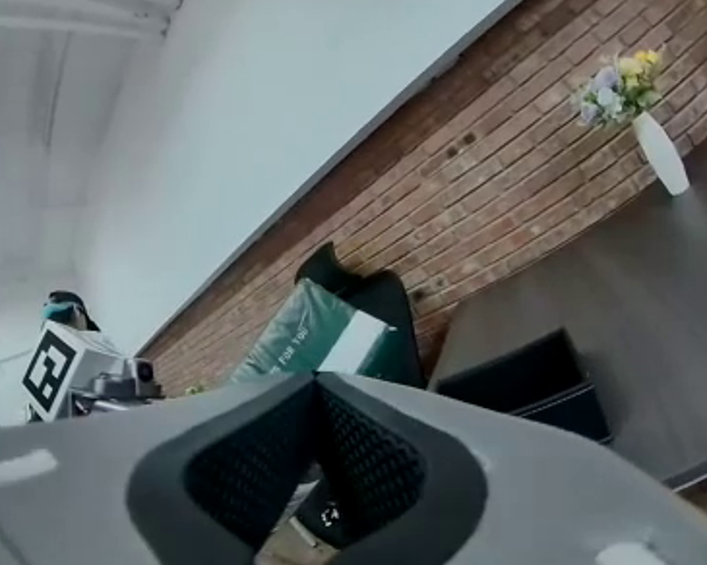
Which is further off, pixel <196, 275> or the brick wall @ <512, 163>? Reply in plain English. -> Pixel <196, 275> lies farther out.
Which one's further back, pixel <206, 312> or pixel <183, 386>? Reply in plain English. -> Probably pixel <183, 386>.
pixel <76, 389> further from lens than pixel <124, 120>
Return a boolean. -> false
Quick check: how far is pixel <105, 225> from the brick wall @ <512, 163>? Reply in plain English. -> 9.3 feet
